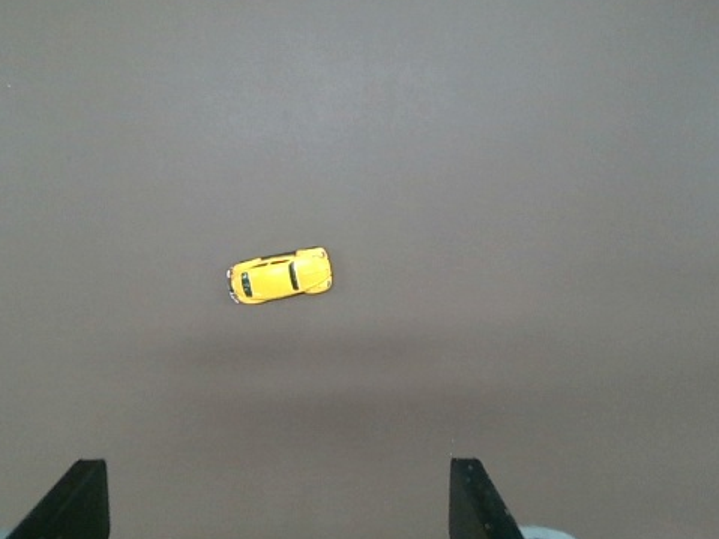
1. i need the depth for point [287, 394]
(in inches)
about 25.3 inches
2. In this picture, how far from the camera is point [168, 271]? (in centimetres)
about 61.9 centimetres
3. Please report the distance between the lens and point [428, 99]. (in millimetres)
about 606 millimetres
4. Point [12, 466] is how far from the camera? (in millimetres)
about 640 millimetres
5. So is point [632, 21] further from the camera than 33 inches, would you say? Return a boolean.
false
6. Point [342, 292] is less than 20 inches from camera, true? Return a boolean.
false
